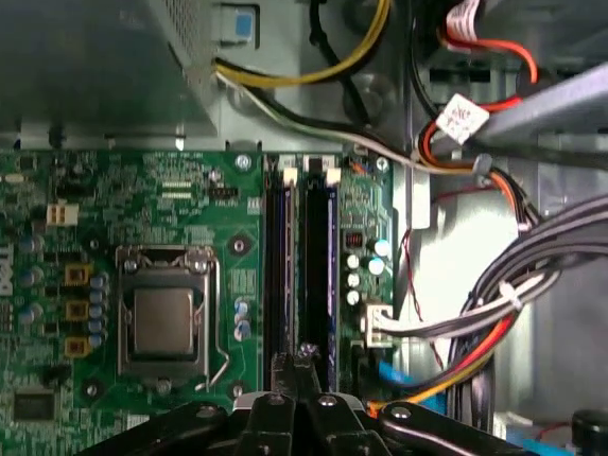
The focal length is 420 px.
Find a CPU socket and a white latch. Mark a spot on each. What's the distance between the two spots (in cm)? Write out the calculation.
CPU socket: pixel (163, 318), depth ≈ 21.1 cm
White latch: pixel (331, 172), depth ≈ 20.0 cm
Difference across the image ≈ 11.0 cm
Depth difference = 21.1 − 20.0 = 1.1 cm
Distance = √(difference across the image² + depth difference²) = √(11.0² + 1.1²) = 11.1 cm
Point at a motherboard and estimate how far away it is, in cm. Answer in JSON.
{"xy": [36, 234], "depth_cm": 21.4}
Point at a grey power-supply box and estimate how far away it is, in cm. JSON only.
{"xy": [57, 53], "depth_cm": 11.2}
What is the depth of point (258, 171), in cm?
22.0
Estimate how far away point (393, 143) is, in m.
0.232
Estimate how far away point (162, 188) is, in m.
0.220
